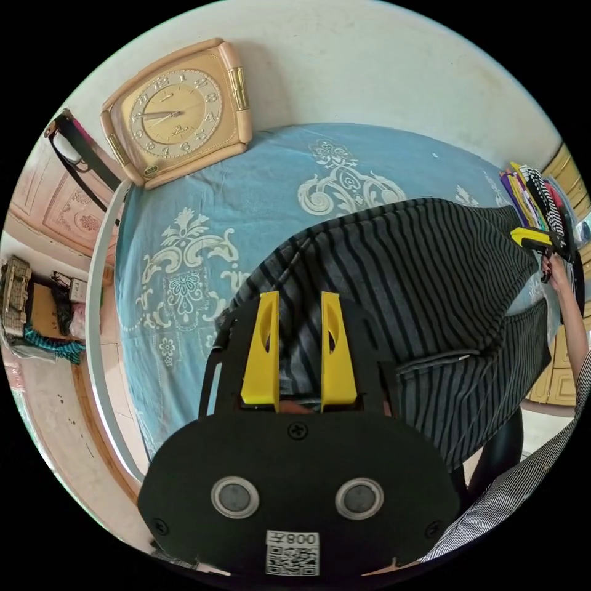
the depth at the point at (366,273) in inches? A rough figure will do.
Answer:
Approximately 11 inches
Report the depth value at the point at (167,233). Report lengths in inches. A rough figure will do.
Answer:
Approximately 14 inches
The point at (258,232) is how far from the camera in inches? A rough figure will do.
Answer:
Approximately 14 inches
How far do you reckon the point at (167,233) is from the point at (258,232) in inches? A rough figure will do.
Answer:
Approximately 11 inches
